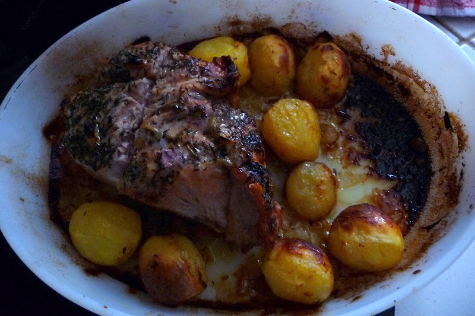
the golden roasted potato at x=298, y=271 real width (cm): 4.7
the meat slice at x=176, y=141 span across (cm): 12.9
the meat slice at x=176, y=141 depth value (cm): 47.9
